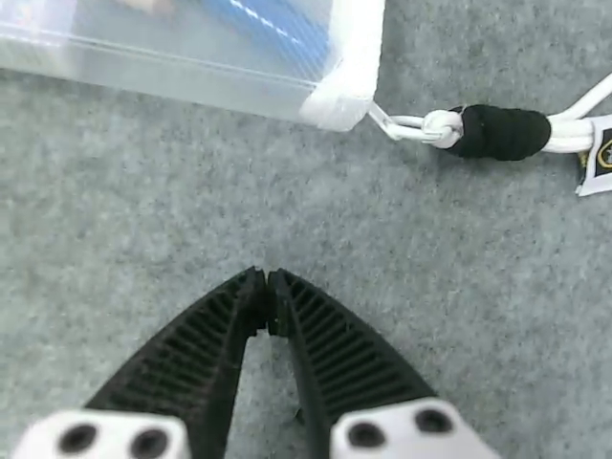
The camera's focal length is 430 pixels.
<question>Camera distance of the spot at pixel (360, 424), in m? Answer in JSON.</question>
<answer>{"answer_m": 0.074}</answer>
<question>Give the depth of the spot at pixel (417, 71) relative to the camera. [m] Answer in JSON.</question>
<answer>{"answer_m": 0.150}</answer>
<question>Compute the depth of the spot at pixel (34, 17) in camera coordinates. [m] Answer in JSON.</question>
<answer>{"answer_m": 0.130}</answer>
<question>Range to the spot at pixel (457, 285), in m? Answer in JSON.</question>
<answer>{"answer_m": 0.147}</answer>
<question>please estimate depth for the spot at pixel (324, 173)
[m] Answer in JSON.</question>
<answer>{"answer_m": 0.144}</answer>
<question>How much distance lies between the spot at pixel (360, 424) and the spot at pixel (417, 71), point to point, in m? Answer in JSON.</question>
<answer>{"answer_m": 0.119}</answer>
